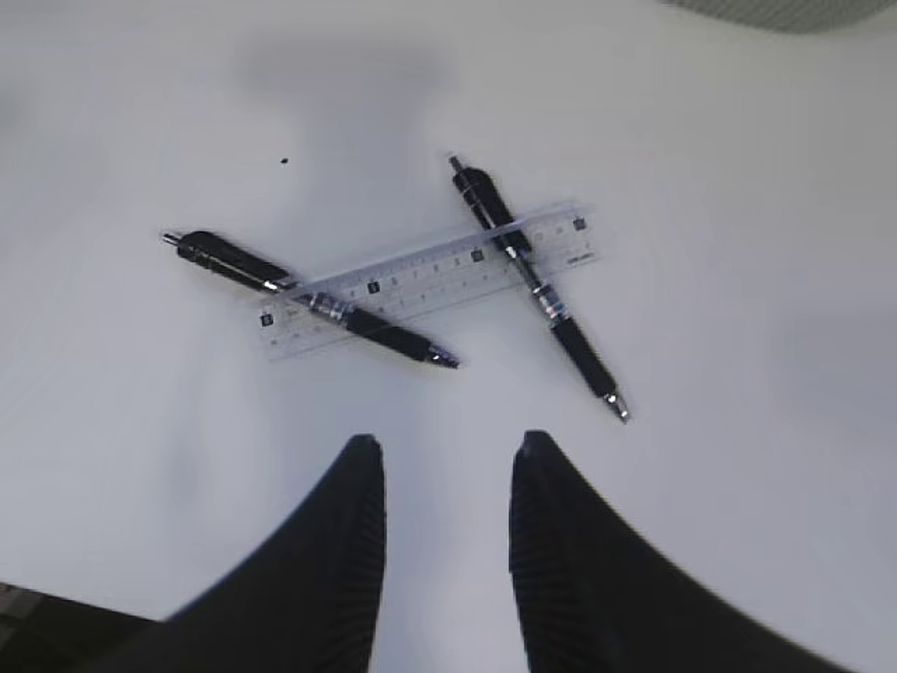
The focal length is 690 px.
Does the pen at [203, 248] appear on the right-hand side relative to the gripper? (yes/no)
no

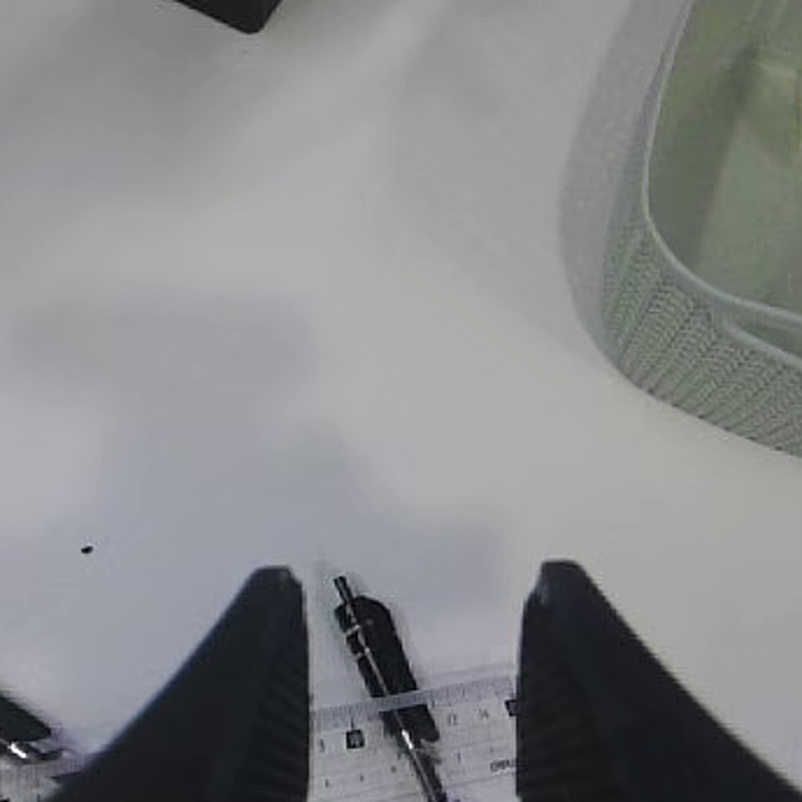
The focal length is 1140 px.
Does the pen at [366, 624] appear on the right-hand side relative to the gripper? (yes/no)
no

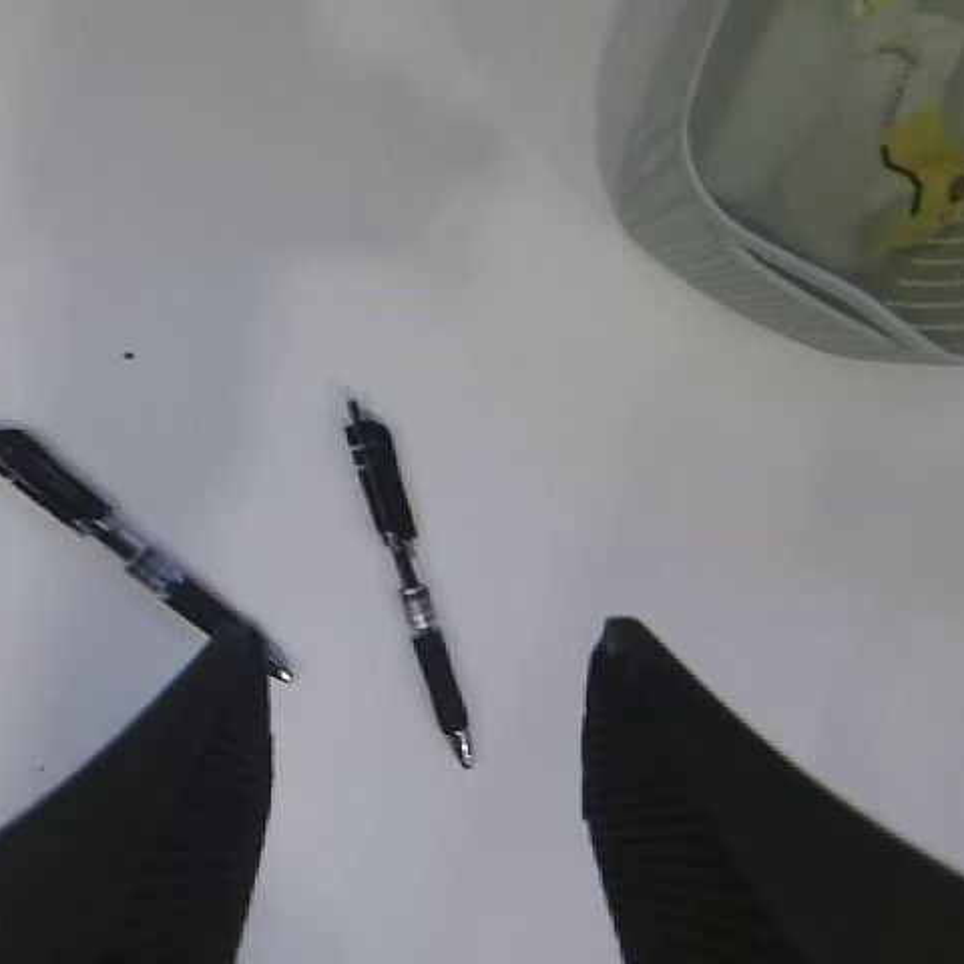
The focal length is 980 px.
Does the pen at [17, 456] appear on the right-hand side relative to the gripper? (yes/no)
no

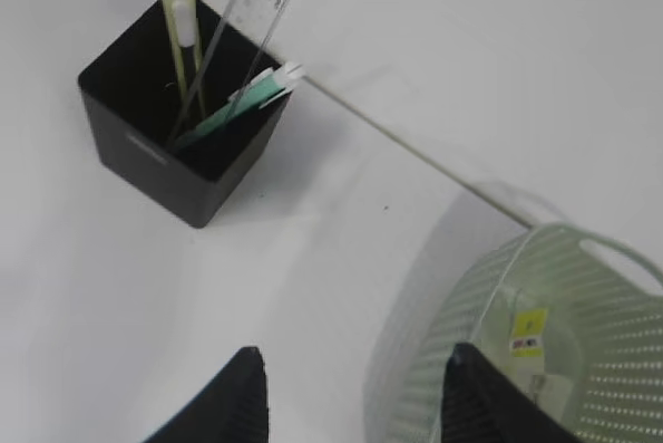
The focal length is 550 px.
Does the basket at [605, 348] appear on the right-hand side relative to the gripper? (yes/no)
yes

